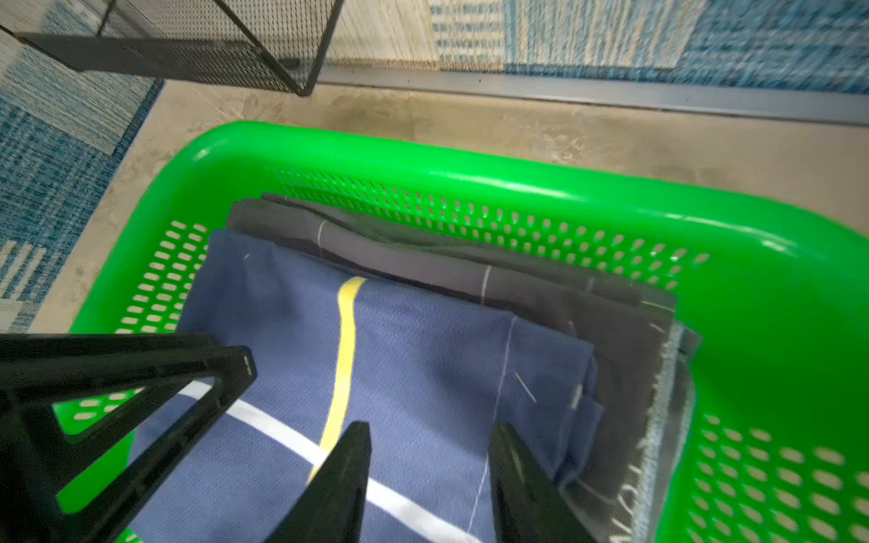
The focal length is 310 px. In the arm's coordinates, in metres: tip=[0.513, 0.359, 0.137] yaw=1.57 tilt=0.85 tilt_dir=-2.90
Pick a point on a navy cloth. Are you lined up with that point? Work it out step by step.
Navy cloth: at (448, 360)
Where the gripper would land if it went straight down: (454, 430)
Error right in the picture ≈ -0.001 m
Error up in the picture ≈ 0.026 m
Picture right, in the arm's axes = (cos(yaw), sin(yaw)) = (cos(1.57), sin(1.57)) = (0.001, 1.000)
Picture up, in the arm's axes = (-sin(yaw), cos(yaw)) = (-1.000, 0.001)
Move = error right × picture right + error up × picture up = -0.001 × (0.001, 1.000) + 0.026 × (-1.000, 0.001) = (-0.026, -0.001) m
Target = tip + move = (0.513, 0.359) + (-0.026, -0.001) = (0.487, 0.358) m
Length of the move = √((-0.026)² + (-0.001)²) = 0.026 m
Lined up (within 0.02 m)? 0.026 ≥ 0.02, so no
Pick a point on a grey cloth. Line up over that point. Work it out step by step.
Grey cloth: at (626, 331)
Where the gripper would land if it went straight down: (454, 430)
Error right in the picture ≈ 0.066 m
Error up in the picture ≈ 0.034 m
Picture right, in the arm's axes = (cos(yaw), sin(yaw)) = (cos(1.57), sin(1.57)) = (0.001, 1.000)
Picture up, in the arm's axes = (-sin(yaw), cos(yaw)) = (-1.000, 0.001)
Move = error right × picture right + error up × picture up = 0.066 × (0.001, 1.000) + 0.034 × (-1.000, 0.001) = (-0.034, 0.066) m
Target = tip + move = (0.513, 0.359) + (-0.034, 0.066) = (0.479, 0.425) m
Length of the move = √((-0.034)² + 0.066²) = 0.074 m
Lined up before the move (within 0.02 m)? 0.074 ≥ 0.02, so no
